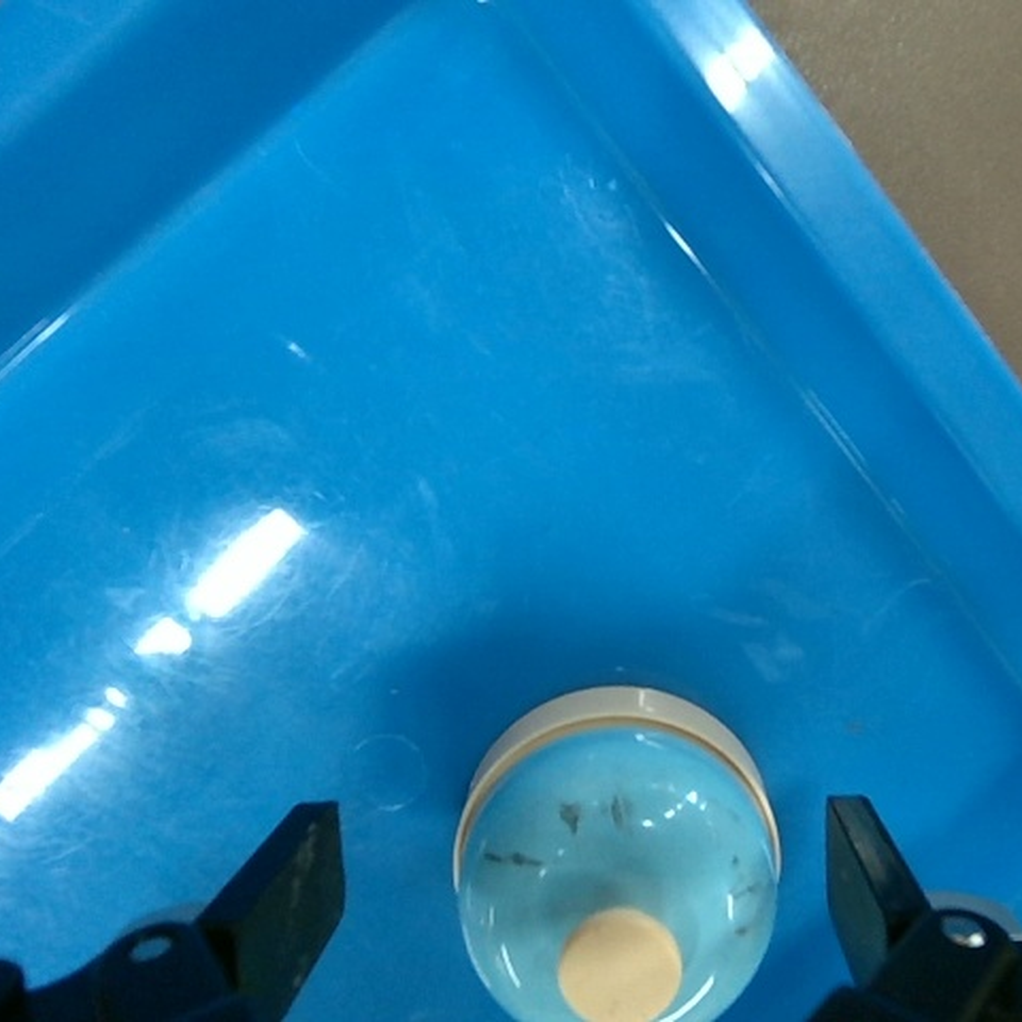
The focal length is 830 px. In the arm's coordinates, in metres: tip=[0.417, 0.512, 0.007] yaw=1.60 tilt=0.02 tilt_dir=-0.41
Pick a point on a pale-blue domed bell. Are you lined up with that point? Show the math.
Pale-blue domed bell: at (616, 859)
Going straight down, the gripper lands at: (583, 814)
Gap right in the picture: about 0.007 m
Gap up in the picture: about 0.006 m, ignoring height (the point only appears below the landing spot because of the viewpoint)
Picture right, in the arm's axes = (cos(yaw), sin(yaw)) = (cos(1.60), sin(1.60)) = (-0.029, 1.000)
Picture up, in the arm's axes = (-sin(yaw), cos(yaw)) = (-1.000, -0.029)
Move = gap right * picture right + gap up * picture up = 0.007 * (-0.029, 1.000) + 0.006 * (-1.000, -0.029) = (-0.006, 0.007) m
Target = tip + move = (0.417, 0.512) + (-0.006, 0.007) = (0.411, 0.519) m
Length of the move = sqrt((-0.006)^2 + 0.007^2) = 0.009 m
Lined up (within 0.02 m)? 0.009 < 0.02, so yes
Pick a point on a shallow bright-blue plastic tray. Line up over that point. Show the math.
Shallow bright-blue plastic tray: at (974, 448)
Going straight down, the gripper lands at: (583, 814)
Gap right in the picture: about 0.066 m
Gap up in the picture: about 0.073 m
Picture right, in the arm's axes = (cos(yaw), sin(yaw)) = (cos(1.60), sin(1.60)) = (-0.029, 1.000)
Picture up, in the arm's axes = (-sin(yaw), cos(yaw)) = (-1.000, -0.029)
Move = gap right * picture right + gap up * picture up = 0.066 * (-0.029, 1.000) + 0.073 * (-1.000, -0.029) = (-0.075, 0.064) m
Target = tip + move = (0.417, 0.512) + (-0.075, 0.064) = (0.342, 0.576) m
Length of the move = sqrt((-0.075)^2 + 0.064^2) = 0.099 m
Already lined up (within 0.02 m)? 0.099 >= 0.02, so no
